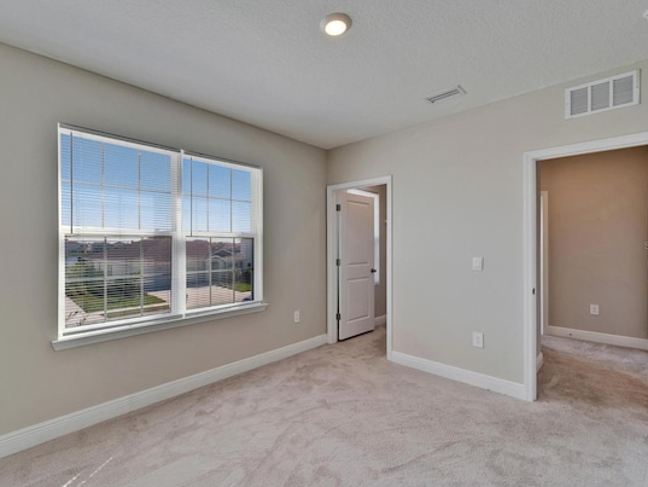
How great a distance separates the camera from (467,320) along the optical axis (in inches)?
129

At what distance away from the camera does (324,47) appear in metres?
2.17

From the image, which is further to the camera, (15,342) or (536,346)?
(536,346)

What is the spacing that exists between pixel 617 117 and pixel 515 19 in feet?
4.06

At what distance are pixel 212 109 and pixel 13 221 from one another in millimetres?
1786

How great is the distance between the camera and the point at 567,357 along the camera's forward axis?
395 cm

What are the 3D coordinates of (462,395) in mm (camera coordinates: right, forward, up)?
(1174, 2960, -1303)

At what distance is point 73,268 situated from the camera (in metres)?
2.25

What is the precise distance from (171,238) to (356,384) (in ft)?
6.95

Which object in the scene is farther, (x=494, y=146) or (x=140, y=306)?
(x=494, y=146)

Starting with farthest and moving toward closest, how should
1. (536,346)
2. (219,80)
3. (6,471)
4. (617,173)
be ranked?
1. (617,173)
2. (536,346)
3. (219,80)
4. (6,471)

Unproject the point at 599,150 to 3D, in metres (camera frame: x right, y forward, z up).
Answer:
(2.04, 2.66, 0.69)

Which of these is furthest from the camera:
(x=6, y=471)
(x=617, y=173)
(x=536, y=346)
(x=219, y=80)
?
(x=617, y=173)

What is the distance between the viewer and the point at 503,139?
306 centimetres

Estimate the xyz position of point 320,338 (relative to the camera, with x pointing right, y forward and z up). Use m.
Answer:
(-0.06, 4.31, -1.22)

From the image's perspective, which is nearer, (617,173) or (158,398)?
(158,398)

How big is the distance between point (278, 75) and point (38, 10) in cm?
142

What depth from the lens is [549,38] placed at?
7.10ft

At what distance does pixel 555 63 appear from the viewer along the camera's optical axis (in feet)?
8.08

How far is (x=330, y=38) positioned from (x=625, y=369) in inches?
164

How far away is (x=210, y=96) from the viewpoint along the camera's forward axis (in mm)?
2778

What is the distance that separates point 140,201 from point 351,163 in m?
2.48

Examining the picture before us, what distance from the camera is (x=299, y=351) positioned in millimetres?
4005
